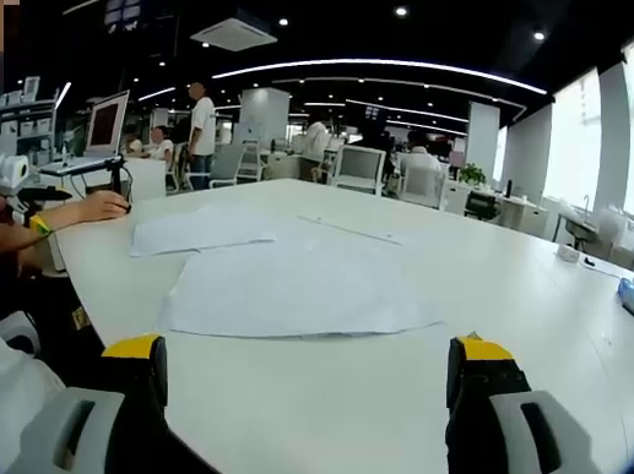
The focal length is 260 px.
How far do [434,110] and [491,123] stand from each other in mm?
1384

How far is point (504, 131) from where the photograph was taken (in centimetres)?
474.3

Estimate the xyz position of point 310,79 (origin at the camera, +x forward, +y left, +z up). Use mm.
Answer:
(4855, 105, 3430)

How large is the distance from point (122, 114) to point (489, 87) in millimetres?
5817

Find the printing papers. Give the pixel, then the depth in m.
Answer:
[288,287], 0.370 m

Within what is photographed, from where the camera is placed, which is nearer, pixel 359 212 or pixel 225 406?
pixel 225 406

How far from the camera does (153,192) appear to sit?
2.061 meters

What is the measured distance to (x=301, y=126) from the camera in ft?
17.750

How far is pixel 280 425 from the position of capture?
0.546 ft

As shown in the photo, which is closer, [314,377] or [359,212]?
[314,377]

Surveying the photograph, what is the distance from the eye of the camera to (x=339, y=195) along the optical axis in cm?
106.9

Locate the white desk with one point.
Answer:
[527,332]

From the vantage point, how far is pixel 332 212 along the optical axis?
794 millimetres

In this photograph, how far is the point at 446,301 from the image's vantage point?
36.5 centimetres

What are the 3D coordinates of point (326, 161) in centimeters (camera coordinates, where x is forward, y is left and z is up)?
(377.9, -15.3, 114.5)

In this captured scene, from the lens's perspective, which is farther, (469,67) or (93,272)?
(469,67)

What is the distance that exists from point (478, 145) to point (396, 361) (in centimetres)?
601.4

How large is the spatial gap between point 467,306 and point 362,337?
200mm

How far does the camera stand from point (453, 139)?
5078 mm
